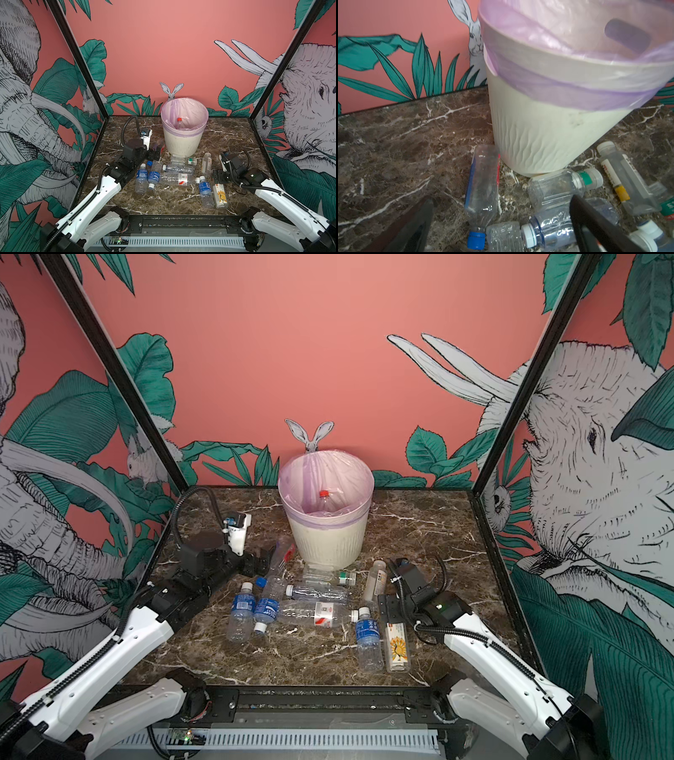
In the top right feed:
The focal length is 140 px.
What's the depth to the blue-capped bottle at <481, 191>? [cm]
27 cm.
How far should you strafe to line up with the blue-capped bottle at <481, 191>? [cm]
Left by 3 cm.
